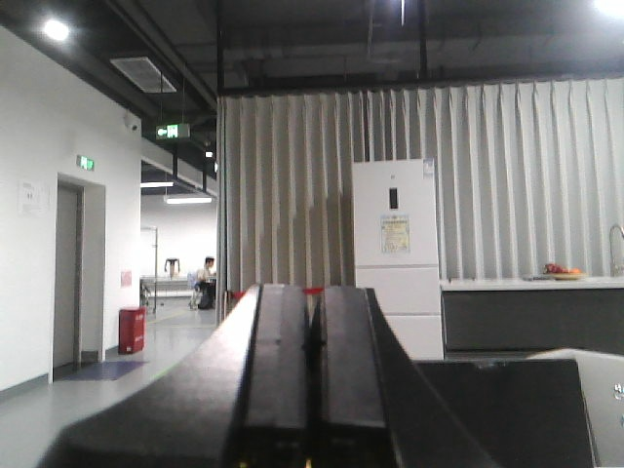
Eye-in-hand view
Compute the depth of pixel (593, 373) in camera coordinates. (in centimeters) 113.8
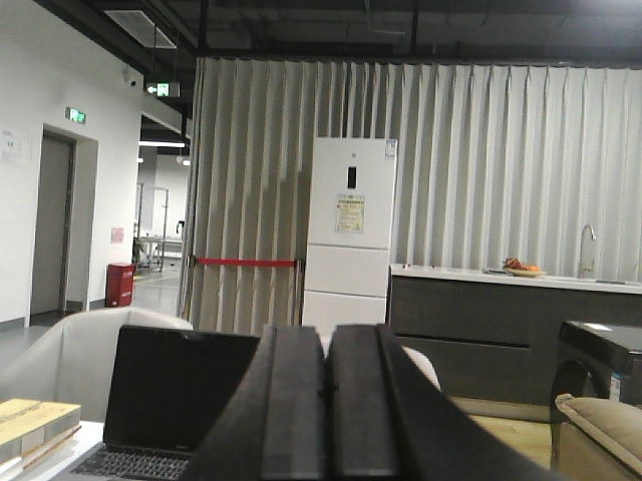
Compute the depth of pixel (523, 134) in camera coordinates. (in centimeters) 400.8
